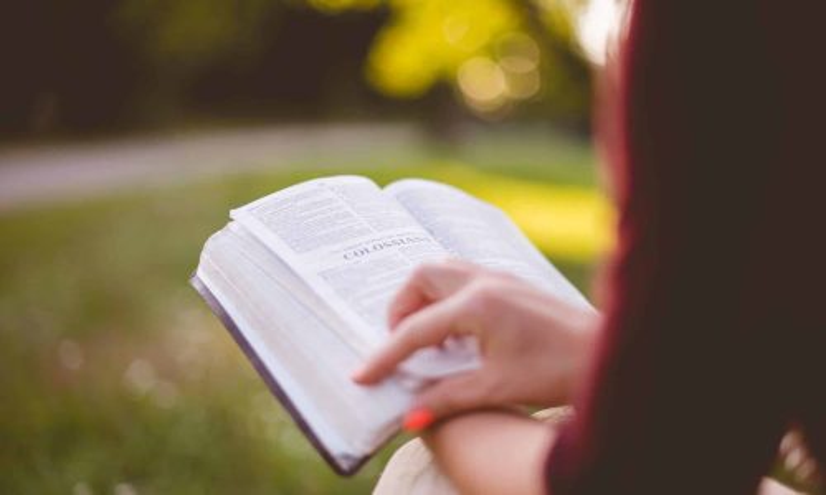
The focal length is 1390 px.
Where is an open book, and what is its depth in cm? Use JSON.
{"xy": [347, 289], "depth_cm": 91.1}
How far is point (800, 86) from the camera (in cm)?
69.9
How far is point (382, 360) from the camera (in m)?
0.823
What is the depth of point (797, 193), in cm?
70.9
